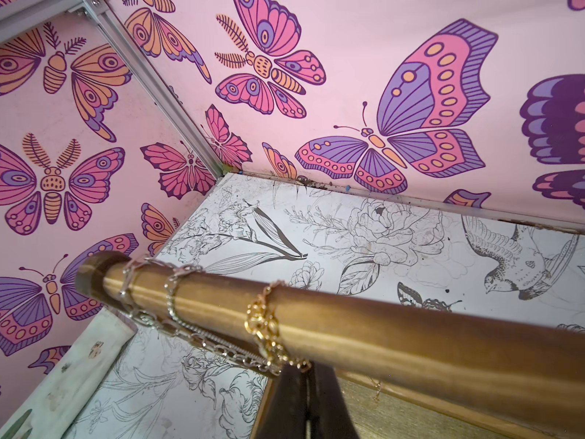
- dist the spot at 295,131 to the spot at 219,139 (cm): 25.7
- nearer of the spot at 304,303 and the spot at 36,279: spot at 304,303
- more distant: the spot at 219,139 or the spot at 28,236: spot at 219,139
